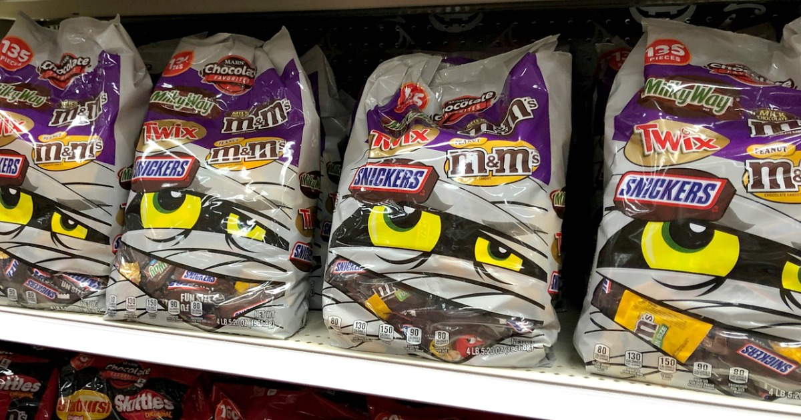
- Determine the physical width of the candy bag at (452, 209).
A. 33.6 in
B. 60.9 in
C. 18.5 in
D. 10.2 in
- D. 10.2 in
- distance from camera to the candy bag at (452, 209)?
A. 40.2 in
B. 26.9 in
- B. 26.9 in
